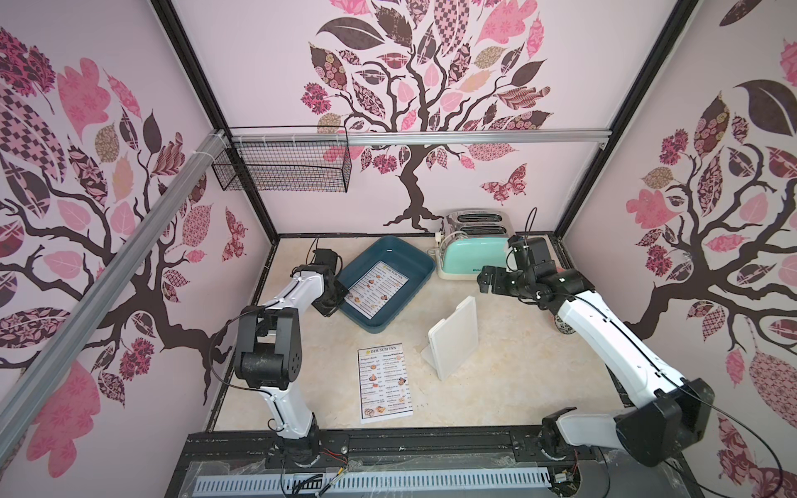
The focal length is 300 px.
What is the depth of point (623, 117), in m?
0.890
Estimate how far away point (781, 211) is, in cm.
54.0
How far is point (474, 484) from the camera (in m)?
0.709
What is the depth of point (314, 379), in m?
0.869
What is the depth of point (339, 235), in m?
1.260
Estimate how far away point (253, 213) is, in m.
1.129
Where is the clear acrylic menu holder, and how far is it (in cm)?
(453, 340), 75.5 cm
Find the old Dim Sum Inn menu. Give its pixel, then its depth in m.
(383, 379), 0.871 m
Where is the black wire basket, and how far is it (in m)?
(281, 160), 0.967 m
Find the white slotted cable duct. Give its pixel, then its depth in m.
(542, 476), 0.719 m
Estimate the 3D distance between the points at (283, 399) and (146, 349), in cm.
37.3
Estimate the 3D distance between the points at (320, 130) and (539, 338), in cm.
94.9
